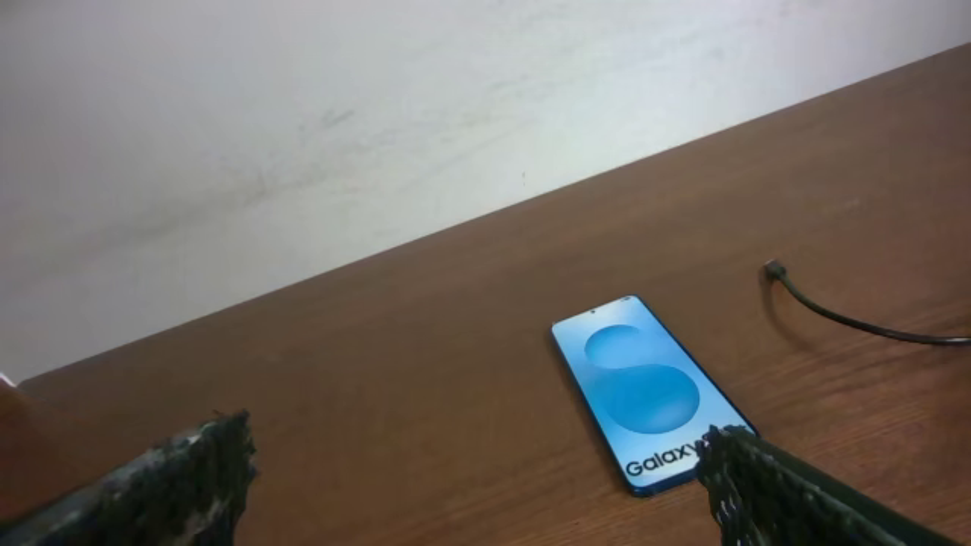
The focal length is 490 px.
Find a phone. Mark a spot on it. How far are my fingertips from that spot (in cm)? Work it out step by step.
Where the fingertips would meet: at (481, 448), depth ≈ 9.5 cm
Phone: at (659, 402), depth ≈ 29.7 cm
Ahead = object depth − fingertip depth = 29.7 − 9.5 = 20.2 cm
Right of the fingertips ≈ 10.5 cm
Down from the fingertips ≈ 4.4 cm
Straight-line distance = √(ahead² + right² + down²) = √(20.2² + 10.5² + 4.4²) = 23.2 cm
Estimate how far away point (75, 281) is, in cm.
58.2
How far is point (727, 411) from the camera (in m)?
0.278
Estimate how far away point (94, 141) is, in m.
0.516
